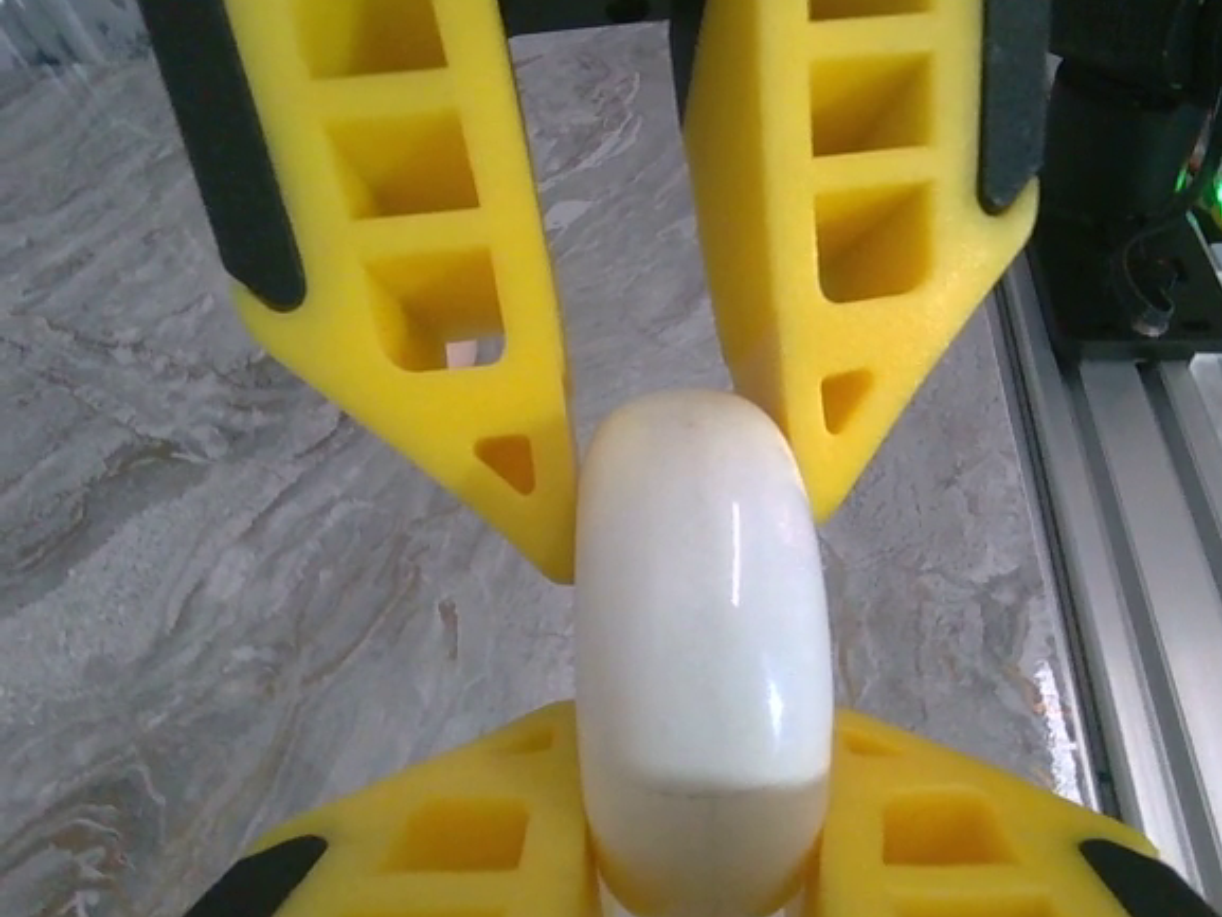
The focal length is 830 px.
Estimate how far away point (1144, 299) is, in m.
0.325
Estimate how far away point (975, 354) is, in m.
0.338
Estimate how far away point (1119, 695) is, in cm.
24.2
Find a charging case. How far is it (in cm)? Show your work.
Location: (699, 655)
Edge pixels: (577, 661), (831, 661)
Size in the image = 831 - 577 = 254 px
True size ~ 1.9 cm
Depth = focal length * true size / size in the image = 830 * 1.9 / 254 = 6.2 cm
